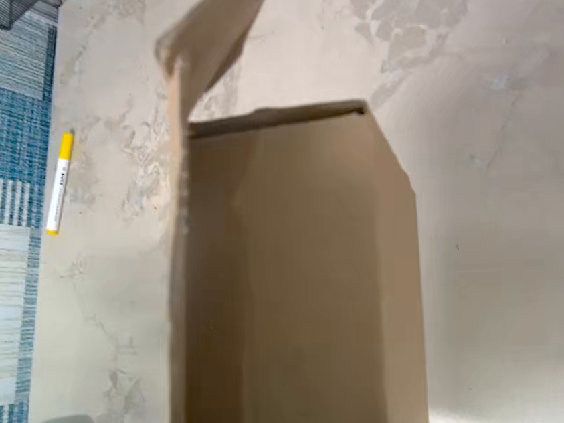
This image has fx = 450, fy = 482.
Is the spot at pixel (496, 110) nearer to the point the photo was taken from than the spot at pixel (156, 1)? Answer yes or no. yes
What's the camera's distance to the spot at pixel (559, 27)? [inches] 10.6 inches
Estimate the distance between the camera and the spot at pixel (559, 213). [inches] 10.2 inches
Give me the range from the camera to the spot at pixel (13, 407). [inches] 27.4 inches
Quick one: depth of the spot at pixel (69, 250)? [inches] 24.7 inches
Looking at this photo, what's the depth of the spot at pixel (286, 49)? [inches] 16.2 inches
